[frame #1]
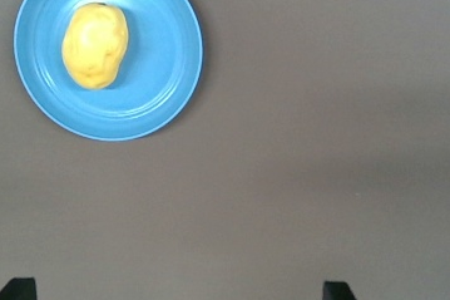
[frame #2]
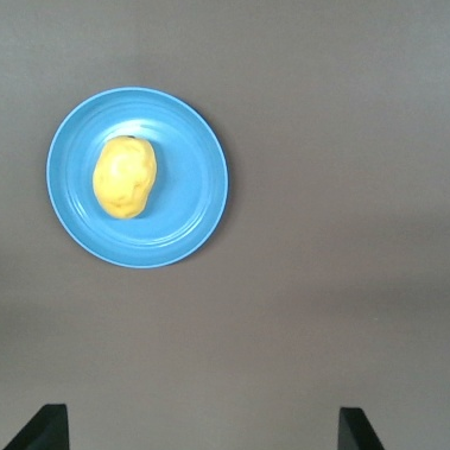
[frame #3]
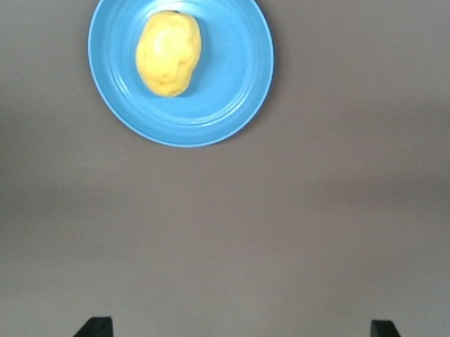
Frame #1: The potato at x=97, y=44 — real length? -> 8.6 cm.
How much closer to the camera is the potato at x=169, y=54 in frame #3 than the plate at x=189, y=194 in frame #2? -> 8.9 cm.
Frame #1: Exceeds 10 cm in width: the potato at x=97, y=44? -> Nope.
